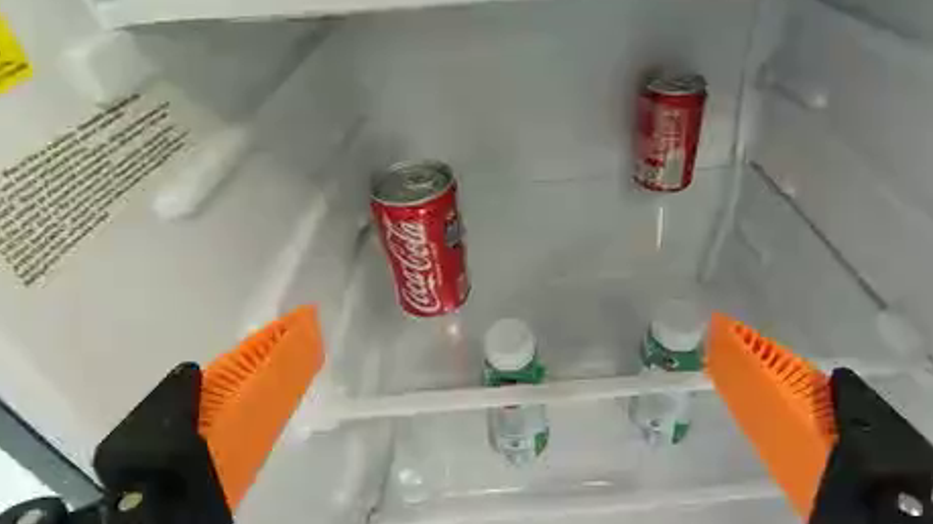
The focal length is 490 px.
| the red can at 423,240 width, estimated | 0.05 m |
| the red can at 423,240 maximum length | 0.11 m |
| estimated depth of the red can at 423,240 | 0.31 m |
